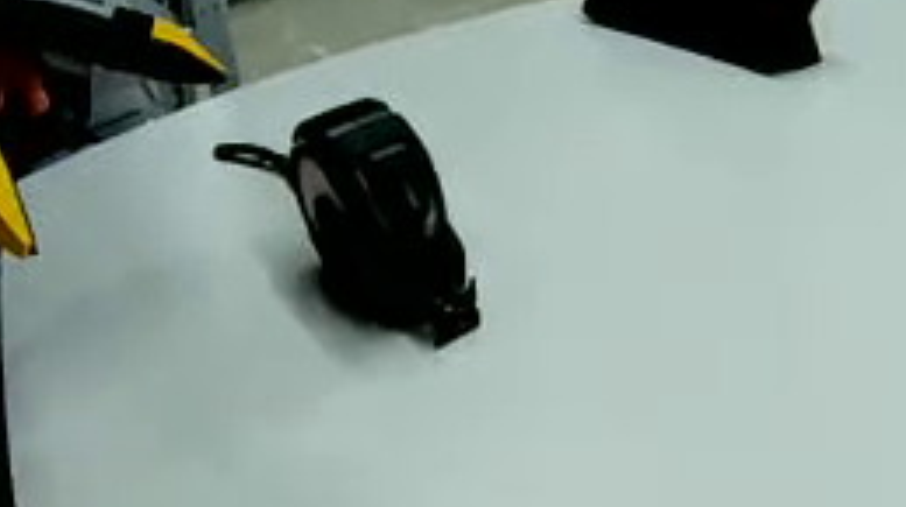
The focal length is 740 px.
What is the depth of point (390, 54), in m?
0.635
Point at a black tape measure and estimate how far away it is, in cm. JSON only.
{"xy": [362, 173], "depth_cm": 29.7}
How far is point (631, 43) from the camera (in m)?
0.608
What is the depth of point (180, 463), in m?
0.267
